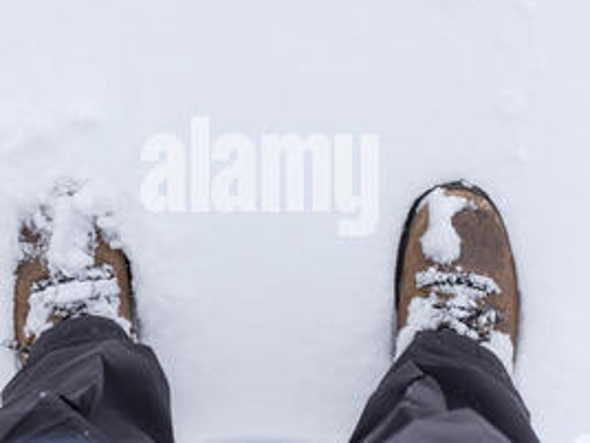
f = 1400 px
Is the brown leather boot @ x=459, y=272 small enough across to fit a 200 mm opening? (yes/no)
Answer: yes
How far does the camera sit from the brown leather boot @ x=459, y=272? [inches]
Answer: ~48.6 in
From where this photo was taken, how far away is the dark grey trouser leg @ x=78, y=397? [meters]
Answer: ~1.011 m
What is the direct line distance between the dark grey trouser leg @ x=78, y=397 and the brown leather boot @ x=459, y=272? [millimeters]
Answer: ~388 mm
